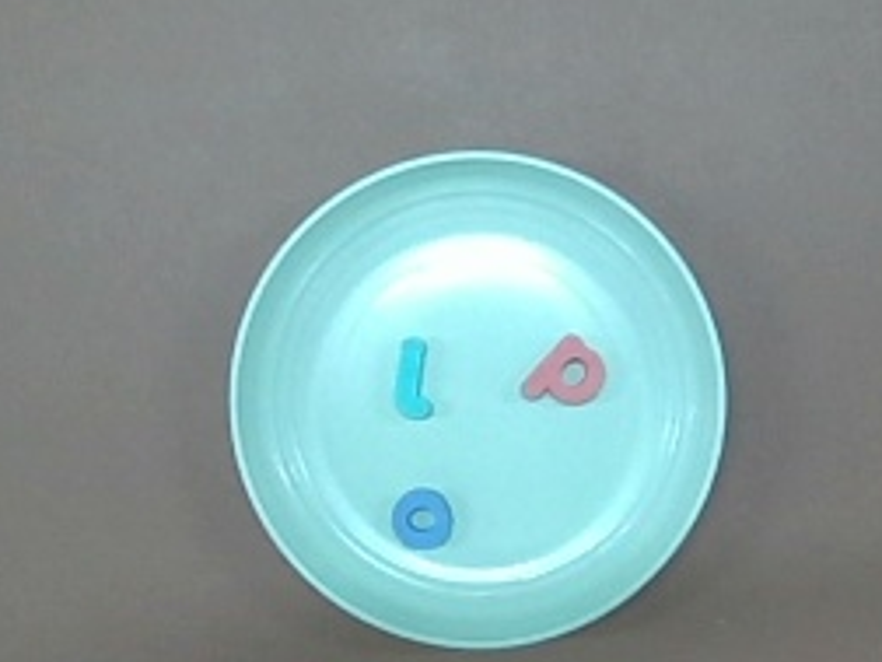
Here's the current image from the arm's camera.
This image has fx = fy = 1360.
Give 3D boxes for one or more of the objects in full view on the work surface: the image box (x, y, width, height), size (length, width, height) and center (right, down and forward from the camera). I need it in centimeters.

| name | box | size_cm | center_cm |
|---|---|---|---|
| mint green plate | [231, 151, 493, 497] | [19.3, 19.2, 2.2] | [1.5, 3.0, 55.5] |

